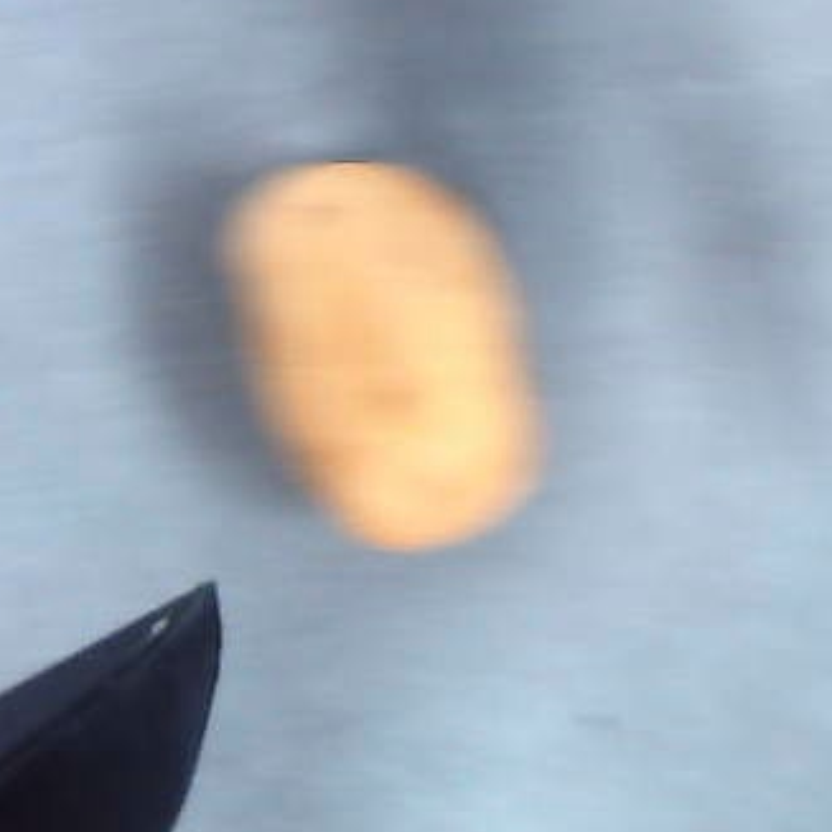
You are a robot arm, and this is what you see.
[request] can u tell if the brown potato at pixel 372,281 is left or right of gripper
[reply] Left
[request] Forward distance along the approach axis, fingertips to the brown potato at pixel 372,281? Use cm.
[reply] 13.5 cm
